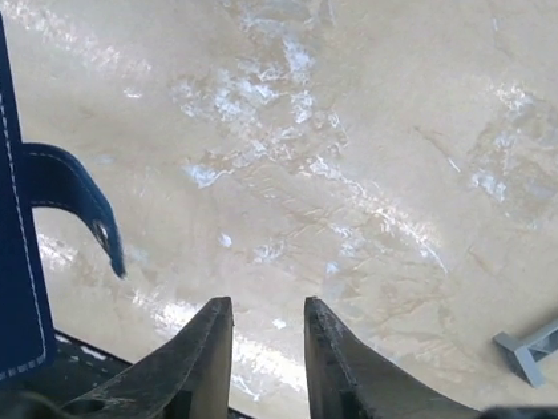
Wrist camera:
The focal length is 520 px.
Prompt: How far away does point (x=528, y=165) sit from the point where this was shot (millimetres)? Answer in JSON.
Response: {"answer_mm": 376}

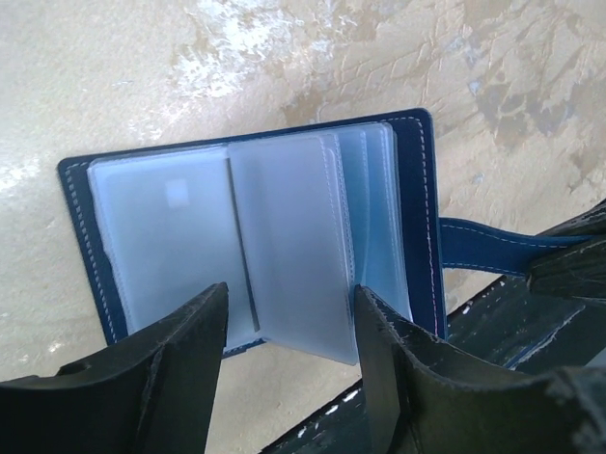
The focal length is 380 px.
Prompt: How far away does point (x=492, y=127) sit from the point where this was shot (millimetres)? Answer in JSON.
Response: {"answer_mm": 226}

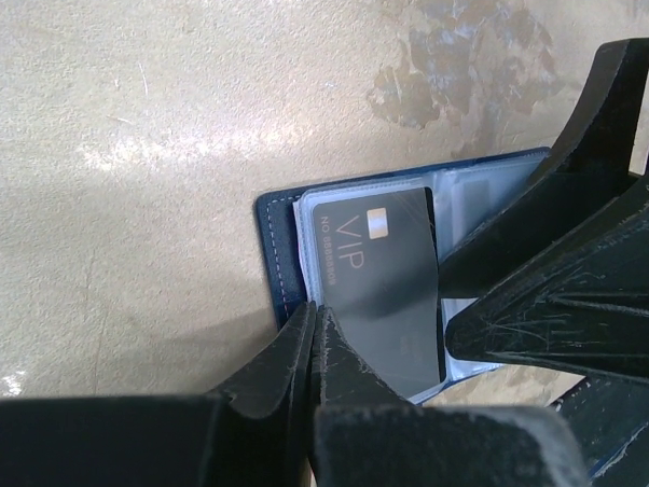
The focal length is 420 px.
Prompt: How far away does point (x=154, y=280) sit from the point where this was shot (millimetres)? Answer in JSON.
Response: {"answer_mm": 129}

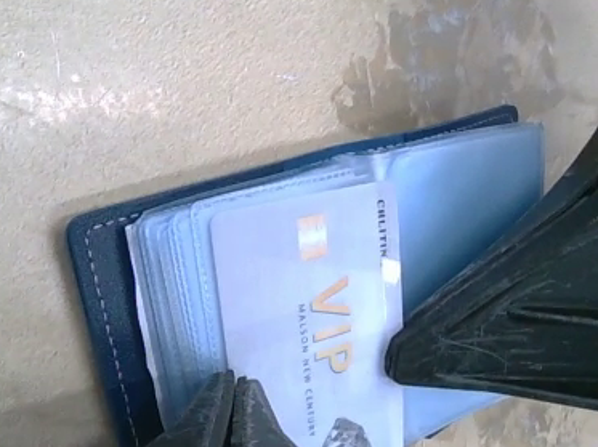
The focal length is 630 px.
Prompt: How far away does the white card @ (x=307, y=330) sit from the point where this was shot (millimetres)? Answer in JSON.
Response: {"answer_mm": 159}

